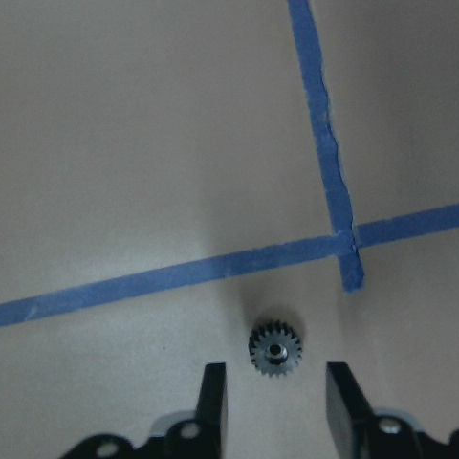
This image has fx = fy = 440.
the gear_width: 0.022 m
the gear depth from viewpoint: 0.191 m
